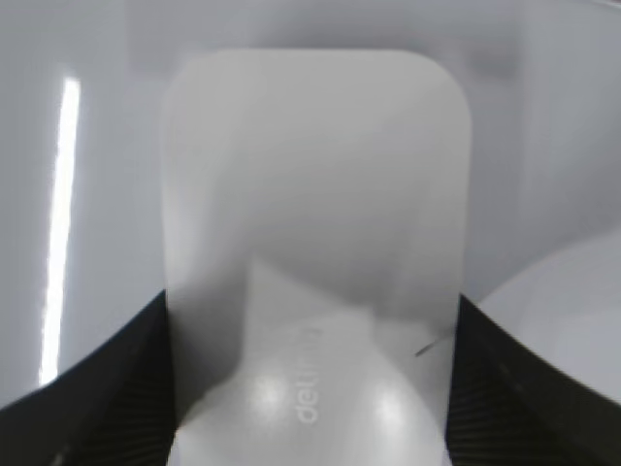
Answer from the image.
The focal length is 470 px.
1. In three-dimensional space, how far apart are the surface at <566, 59> and the eraser at <314, 243>?
Measured point to point, the surface at <566, 59> and the eraser at <314, 243> are 7.3 cm apart.
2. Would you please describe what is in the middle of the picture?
It is a blurry grey object with rounded corners and faint lettering on it.
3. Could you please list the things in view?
Grey rounded object, short dark stroke, bright vertical streak, dark shapes at the bottom corners, pale surface
4. camera distance: the short black stroke at <427, 347> less than the surface at <532, 253>?
Yes.
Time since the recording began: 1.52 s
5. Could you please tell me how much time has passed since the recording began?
1.52 s
6. Distance of the eraser at <314, 243> from camera < 4.7 cm?
No.
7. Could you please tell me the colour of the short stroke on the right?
The short stroke is black.
